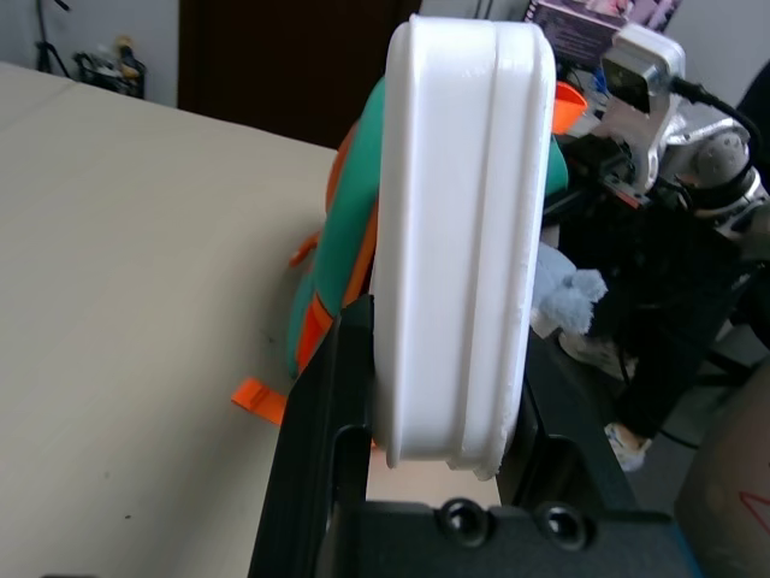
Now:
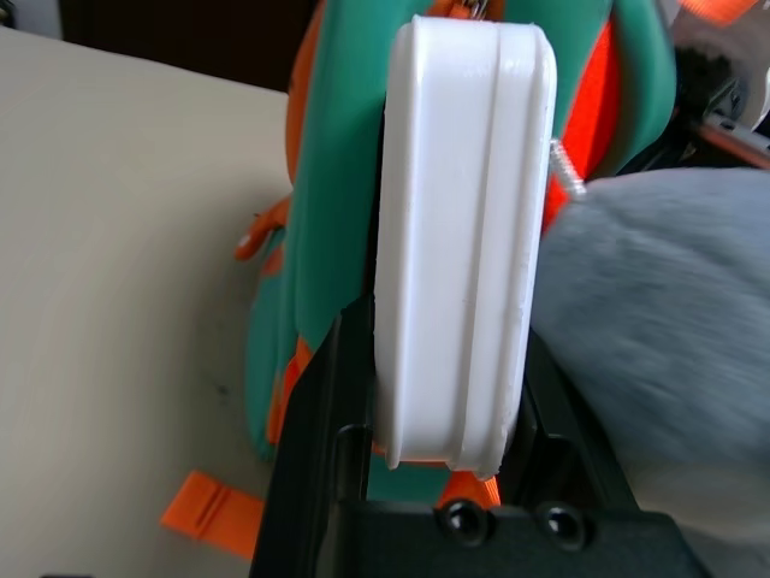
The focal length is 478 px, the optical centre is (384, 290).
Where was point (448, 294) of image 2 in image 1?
moved
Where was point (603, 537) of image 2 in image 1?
on the gripper
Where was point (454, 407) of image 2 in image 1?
moved
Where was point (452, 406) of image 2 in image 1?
moved
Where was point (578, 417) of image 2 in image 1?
on the gripper
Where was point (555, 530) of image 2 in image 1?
on the gripper
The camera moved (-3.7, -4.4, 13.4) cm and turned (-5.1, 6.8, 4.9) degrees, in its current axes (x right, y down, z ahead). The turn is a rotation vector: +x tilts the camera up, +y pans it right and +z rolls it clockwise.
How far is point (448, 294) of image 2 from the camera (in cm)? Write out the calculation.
Match in image 1: it moved, so can't triangulate
Depth by eye ≈ 8.4 cm
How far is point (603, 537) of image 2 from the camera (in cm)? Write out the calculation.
Match in image 1: it moves with the camera, so can't triangulate
Depth by eye ≈ 6.0 cm
